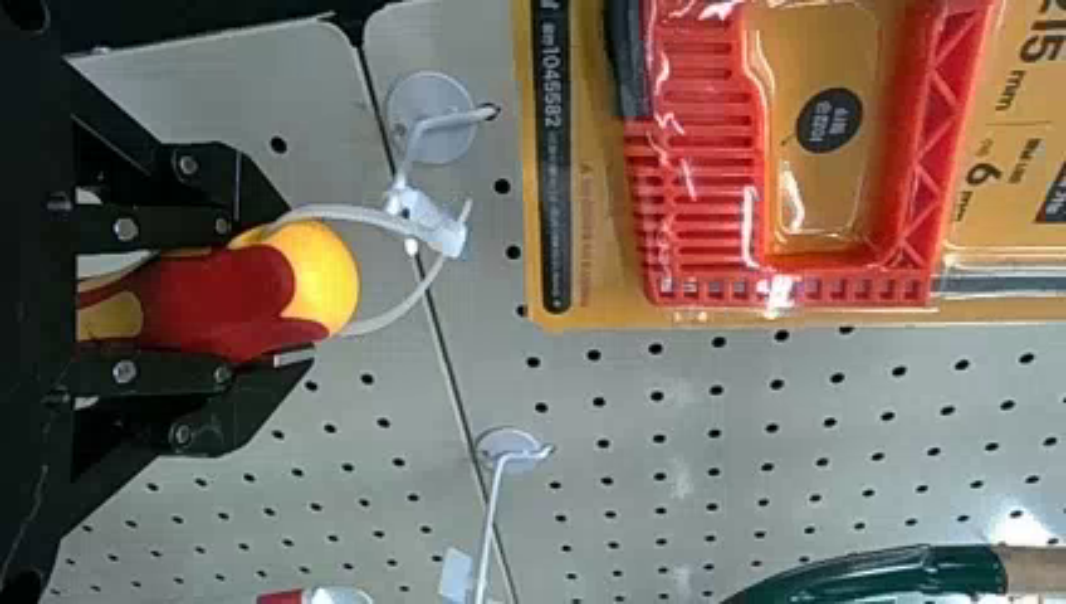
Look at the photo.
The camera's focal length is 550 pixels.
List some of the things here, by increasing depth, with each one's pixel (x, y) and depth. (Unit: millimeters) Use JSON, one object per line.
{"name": "packaged red plastic tool", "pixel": [690, 162], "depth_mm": 121}
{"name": "white metal pegboard hook", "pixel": [506, 451], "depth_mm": 288}

